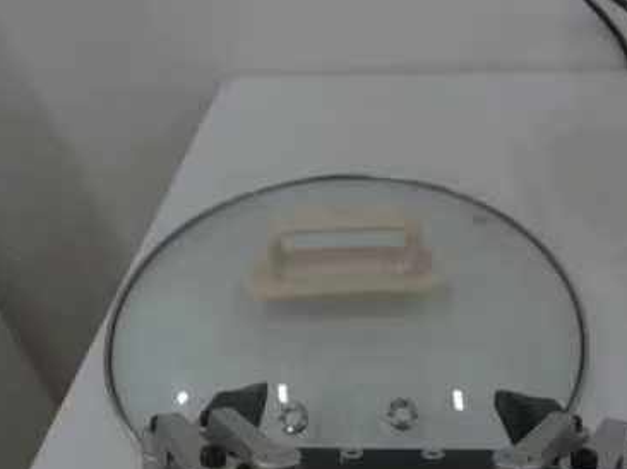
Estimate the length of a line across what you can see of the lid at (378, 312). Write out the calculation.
True size ≈ 28.1 cm
Edge pixels: (115, 312), (579, 312)
Size in pixels = 579 - 115 = 464 px
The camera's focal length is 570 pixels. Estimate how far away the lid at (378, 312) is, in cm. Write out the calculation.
Depth = focal length · true size / size in pixels = 570 · 28.1 / 464 = 34.5 cm
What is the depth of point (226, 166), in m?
0.48
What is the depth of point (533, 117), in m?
0.54
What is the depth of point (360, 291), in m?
0.32
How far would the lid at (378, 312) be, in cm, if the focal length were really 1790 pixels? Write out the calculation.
Depth = focal length · true size / size in pixels = 1790 · 28.1 / 464 = 108.4 cm
